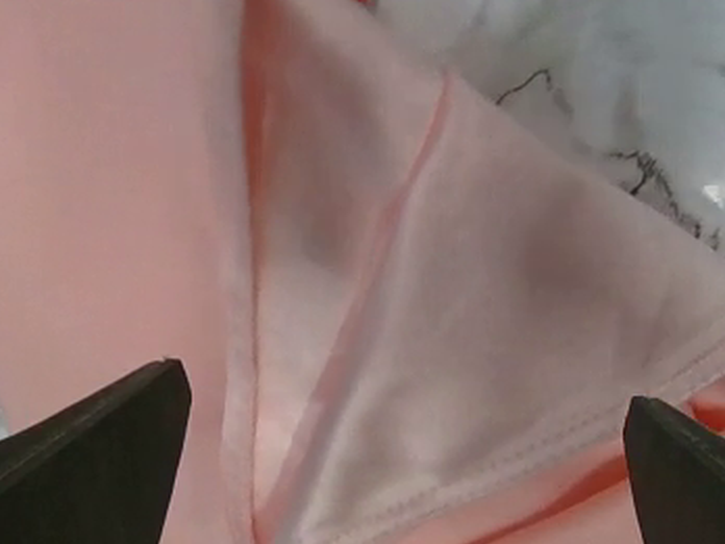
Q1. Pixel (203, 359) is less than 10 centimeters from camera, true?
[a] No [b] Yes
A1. a

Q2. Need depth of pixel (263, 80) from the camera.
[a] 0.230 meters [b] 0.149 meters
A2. b

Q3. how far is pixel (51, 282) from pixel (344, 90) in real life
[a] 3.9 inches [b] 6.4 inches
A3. a

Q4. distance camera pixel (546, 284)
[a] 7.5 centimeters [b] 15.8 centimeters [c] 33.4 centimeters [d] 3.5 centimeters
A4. b

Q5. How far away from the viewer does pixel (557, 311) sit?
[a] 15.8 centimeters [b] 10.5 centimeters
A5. a

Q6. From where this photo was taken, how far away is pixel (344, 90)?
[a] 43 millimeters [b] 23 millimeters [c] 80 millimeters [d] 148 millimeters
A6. d

